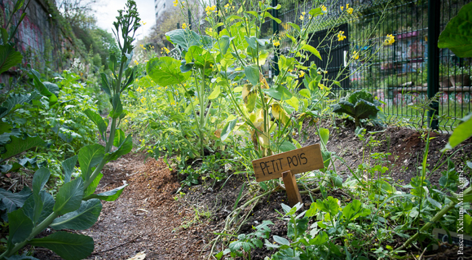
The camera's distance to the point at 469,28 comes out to 587 mm.
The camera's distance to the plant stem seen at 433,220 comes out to 750 mm.
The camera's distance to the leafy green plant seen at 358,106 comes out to 2212 mm.
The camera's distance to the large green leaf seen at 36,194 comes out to 777 mm.
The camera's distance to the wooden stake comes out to 1076 mm.
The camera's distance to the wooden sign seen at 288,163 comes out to 1103 mm.
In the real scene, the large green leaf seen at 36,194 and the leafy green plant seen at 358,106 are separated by 2007 mm, point to point.
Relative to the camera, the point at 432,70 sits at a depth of 2298 mm.
